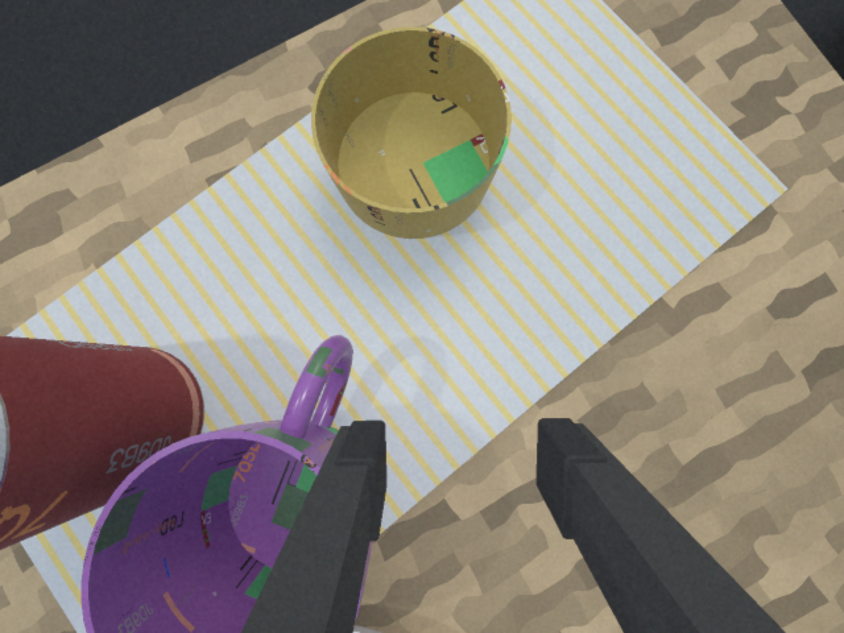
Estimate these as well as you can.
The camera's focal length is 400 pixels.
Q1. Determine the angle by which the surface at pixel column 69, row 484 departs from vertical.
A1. 0 deg.

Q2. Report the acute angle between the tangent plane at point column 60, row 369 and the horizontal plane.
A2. 90 deg.

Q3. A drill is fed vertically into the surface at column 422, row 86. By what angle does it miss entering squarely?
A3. 85 deg.

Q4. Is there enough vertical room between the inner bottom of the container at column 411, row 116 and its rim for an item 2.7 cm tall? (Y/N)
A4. Y.

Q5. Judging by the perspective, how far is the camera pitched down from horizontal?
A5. 83 deg.

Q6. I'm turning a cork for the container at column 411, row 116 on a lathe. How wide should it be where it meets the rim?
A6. 9.2 cm.

